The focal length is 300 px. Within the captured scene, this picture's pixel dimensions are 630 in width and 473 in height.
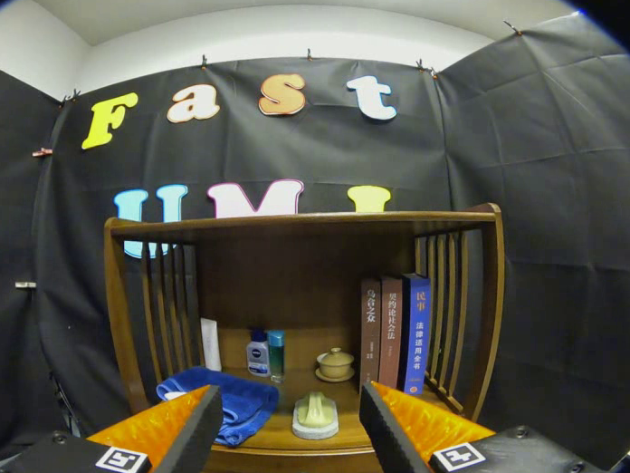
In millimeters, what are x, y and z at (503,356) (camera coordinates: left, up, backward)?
(-688, -458, -815)

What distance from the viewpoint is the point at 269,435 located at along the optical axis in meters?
0.361

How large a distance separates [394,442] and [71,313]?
4.419ft

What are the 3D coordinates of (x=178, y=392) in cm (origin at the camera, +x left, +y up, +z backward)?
(22.0, -28.7, -38.1)

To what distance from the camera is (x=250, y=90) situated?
1.138 metres

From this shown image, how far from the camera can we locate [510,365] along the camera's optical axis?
2.559 feet

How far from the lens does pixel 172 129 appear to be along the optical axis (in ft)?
3.493

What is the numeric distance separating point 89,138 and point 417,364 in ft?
5.171

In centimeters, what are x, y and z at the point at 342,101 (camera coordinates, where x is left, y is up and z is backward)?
(-12.9, 67.2, -116.3)

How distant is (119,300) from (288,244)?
1.392ft

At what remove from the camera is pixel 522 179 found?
858mm

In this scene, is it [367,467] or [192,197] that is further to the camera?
[192,197]

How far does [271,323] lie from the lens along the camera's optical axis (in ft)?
2.212

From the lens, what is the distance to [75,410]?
782 millimetres

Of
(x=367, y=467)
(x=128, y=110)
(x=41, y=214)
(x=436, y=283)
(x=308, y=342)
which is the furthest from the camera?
(x=128, y=110)

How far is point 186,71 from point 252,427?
1614mm

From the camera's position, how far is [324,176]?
3.533ft

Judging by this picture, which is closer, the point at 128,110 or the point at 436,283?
the point at 436,283

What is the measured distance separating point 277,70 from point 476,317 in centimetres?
145.6

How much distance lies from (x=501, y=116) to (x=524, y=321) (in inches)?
35.47

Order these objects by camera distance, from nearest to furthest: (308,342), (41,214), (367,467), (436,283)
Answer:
(367,467), (436,283), (308,342), (41,214)

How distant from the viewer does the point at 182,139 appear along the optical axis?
1.060 meters

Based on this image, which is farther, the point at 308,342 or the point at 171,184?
the point at 171,184
